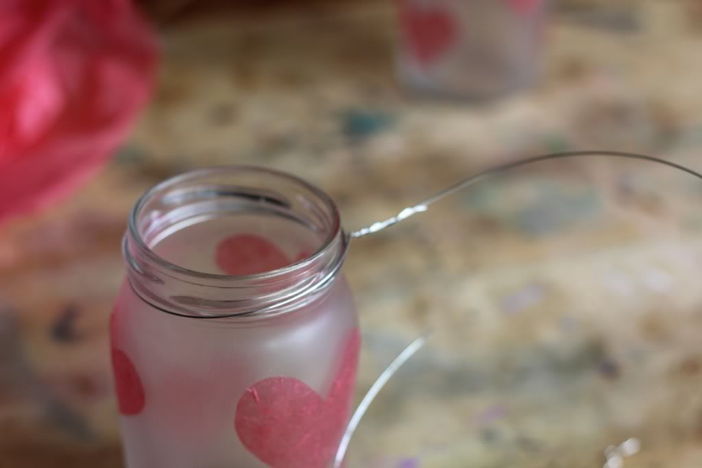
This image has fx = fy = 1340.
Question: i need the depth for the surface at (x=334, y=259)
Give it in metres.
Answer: About 0.37 metres

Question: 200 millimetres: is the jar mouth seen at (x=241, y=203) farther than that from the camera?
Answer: Yep

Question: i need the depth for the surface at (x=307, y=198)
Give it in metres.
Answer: About 0.39 metres

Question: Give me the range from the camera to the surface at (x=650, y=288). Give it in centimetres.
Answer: About 50 centimetres

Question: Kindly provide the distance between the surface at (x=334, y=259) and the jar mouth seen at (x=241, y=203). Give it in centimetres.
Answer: About 5 centimetres

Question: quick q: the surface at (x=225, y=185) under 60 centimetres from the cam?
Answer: Yep

